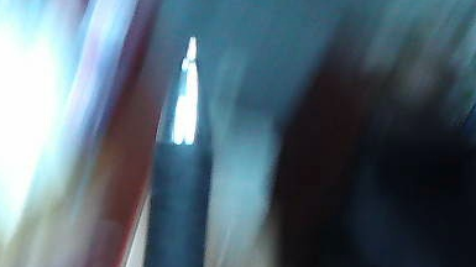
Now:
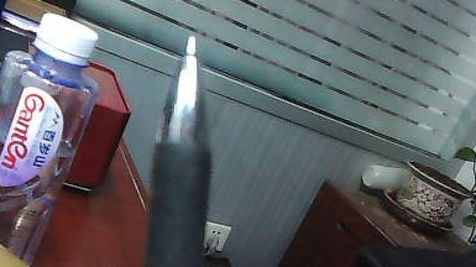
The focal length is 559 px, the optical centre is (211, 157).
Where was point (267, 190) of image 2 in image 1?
[286, 28]
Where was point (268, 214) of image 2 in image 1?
[285, 51]
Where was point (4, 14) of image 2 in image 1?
out of view
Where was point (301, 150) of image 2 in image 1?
out of view
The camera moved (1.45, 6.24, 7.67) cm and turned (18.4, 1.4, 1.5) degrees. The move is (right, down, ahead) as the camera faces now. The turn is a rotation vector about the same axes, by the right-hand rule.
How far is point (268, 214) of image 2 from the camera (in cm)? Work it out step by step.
Same point in image 1: (285, 51)
Lens distortion: small
Without the rotation = (285, 51) rotated by (-18.4, -1.4, -1.5) degrees = (270, 231)
Disparity in y = 231 − 214 = 17 px
Pixels from centre = 231 − 157 = 74 px
Depth = (focal length × move down − pixels from centre × move ahead) ÷ disparity = (559 × 6.24 − 74 × 7.67) ÷ 17 = (3488.16 − 567.58) ÷ 17 = 2920.58 ÷ 17 = 171.8 cm
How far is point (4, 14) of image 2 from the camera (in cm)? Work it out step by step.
Same point in image 1: out of view, so can't triangulate
Depth by eye ≈ 108.1 cm
